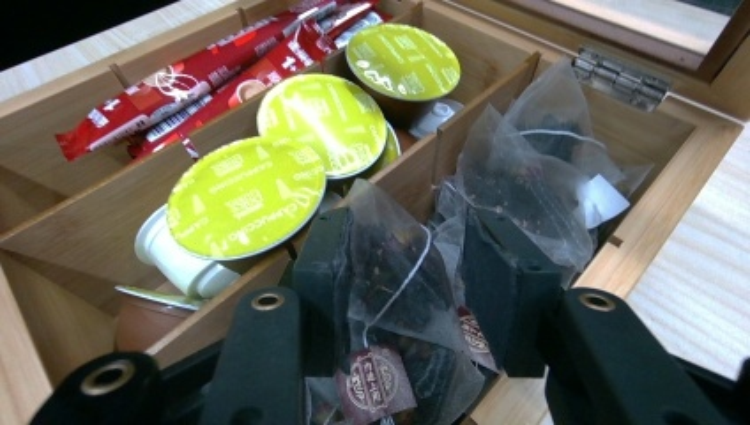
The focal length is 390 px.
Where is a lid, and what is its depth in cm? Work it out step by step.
Location: (246, 197)
Endpoints: (172, 234), (321, 160)
Size in pixels = √((321 − 172)² + (234 − 160)²) = 166 px
True size ≈ 5.2 cm
Distance = focal length × true size / size in pixels = 390 × 5.2 / 166 = 12.2 cm
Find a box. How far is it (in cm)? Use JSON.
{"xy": [76, 206], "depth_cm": 13.4}
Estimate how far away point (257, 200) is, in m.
0.12
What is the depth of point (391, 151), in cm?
16.2
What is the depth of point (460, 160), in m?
0.14
